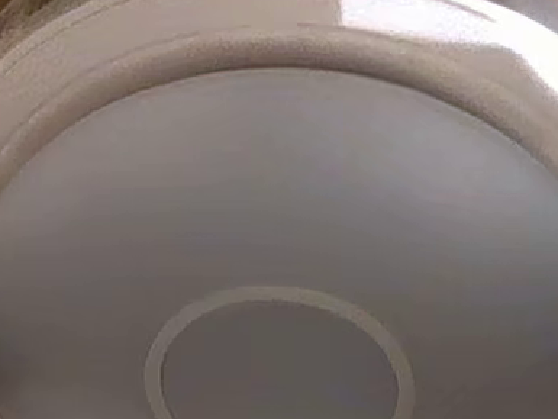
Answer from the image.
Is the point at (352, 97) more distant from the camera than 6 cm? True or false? True
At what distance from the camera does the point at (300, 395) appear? Around 8.9 cm
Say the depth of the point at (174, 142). Around 7.6 cm
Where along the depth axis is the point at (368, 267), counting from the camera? Around 8.1 cm
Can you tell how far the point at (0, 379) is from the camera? Around 9.1 cm
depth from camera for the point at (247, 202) Around 7.8 cm
